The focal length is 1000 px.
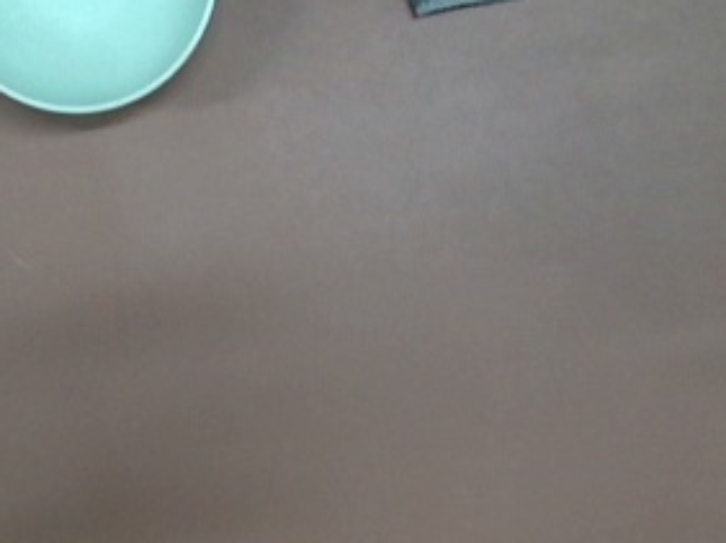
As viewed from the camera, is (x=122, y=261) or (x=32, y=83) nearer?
(x=32, y=83)

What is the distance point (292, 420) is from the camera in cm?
54.2

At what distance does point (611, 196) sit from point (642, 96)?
52 millimetres

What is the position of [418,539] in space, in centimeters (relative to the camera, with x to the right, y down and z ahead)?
(3.1, 15.0, 55.2)

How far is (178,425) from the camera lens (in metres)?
0.537

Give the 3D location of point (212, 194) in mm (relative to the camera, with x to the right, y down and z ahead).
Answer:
(-80, -40, 531)

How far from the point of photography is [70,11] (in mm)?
508

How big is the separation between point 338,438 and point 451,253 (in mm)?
117

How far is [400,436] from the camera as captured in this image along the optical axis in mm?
548

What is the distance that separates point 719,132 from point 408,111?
0.162 m

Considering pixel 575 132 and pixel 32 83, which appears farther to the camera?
pixel 575 132

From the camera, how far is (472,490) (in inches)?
21.77

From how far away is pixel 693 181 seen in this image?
0.553 metres

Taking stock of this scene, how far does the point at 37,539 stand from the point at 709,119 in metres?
0.426

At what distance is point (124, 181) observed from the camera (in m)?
0.527

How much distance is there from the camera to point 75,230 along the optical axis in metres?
0.526

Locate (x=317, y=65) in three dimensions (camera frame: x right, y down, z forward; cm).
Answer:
(-2.5, -10.4, 53.3)

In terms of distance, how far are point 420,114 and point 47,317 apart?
8.86 inches

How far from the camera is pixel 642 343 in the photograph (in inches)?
21.88

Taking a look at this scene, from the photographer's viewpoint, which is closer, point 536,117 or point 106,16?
point 106,16

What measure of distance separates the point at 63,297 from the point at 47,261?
0.021 meters
